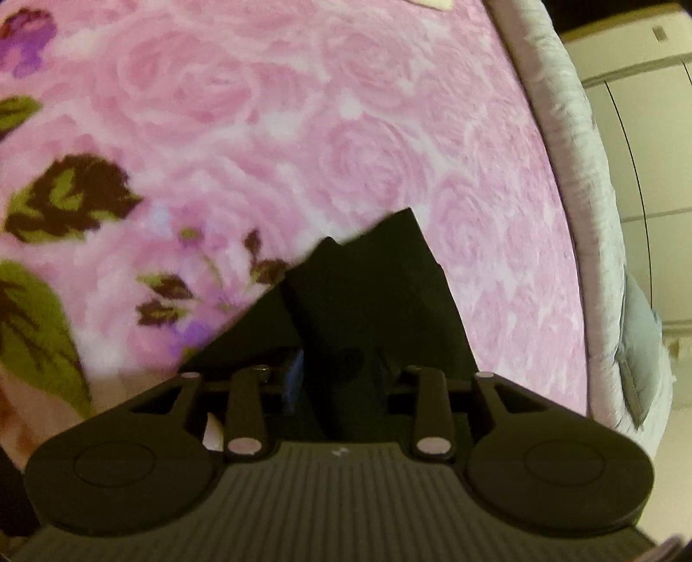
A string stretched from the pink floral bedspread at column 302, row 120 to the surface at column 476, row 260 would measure 9.0 inches.
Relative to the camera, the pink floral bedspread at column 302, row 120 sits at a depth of 7.3 inches.
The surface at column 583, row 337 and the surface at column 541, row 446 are 33.1 inches apart.
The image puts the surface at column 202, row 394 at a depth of 3.3 inches.
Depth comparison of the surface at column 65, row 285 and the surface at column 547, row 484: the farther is the surface at column 65, row 285.
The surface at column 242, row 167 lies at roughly 6.1 inches from the camera.
